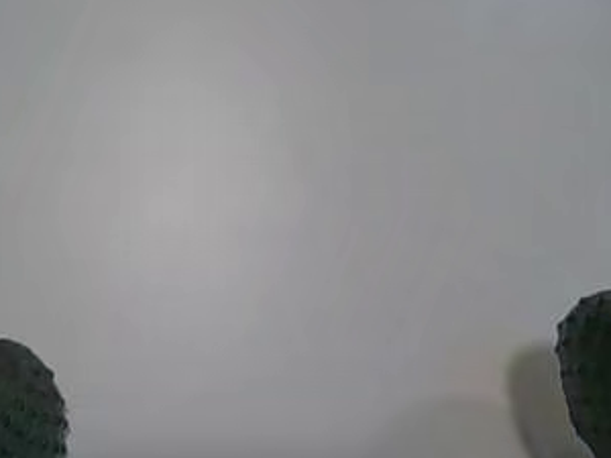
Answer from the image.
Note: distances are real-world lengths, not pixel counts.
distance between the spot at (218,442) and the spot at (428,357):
34 millimetres
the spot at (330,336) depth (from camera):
123 millimetres
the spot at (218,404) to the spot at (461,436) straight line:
34 millimetres
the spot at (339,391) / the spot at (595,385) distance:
37 millimetres
